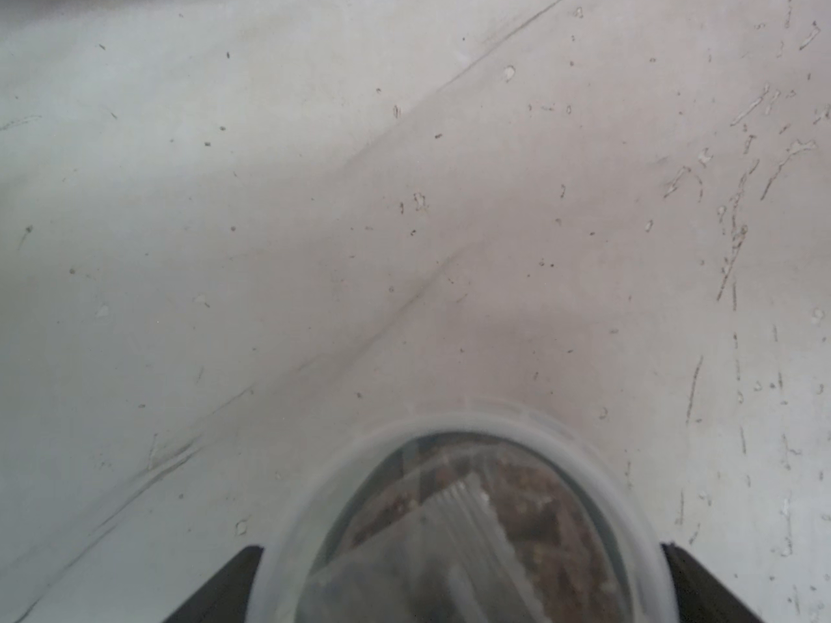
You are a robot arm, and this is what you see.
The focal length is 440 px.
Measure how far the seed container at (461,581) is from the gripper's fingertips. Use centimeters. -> About 2.4 centimeters.
